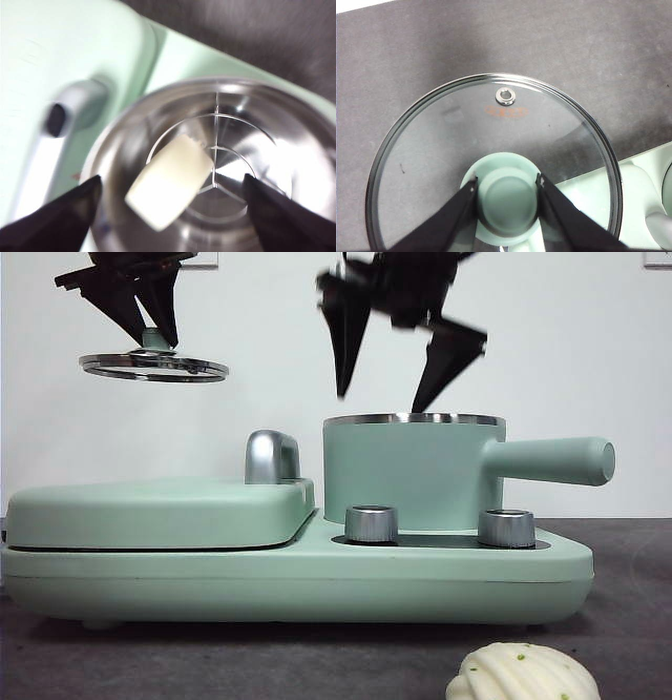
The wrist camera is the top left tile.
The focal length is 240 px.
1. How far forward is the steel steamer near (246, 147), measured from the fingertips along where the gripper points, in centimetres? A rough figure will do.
approx. 4 cm
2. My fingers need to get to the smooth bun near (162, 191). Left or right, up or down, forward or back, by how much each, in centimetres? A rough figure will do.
1 cm left / 2 cm down / 2 cm forward
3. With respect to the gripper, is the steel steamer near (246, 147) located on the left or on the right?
right
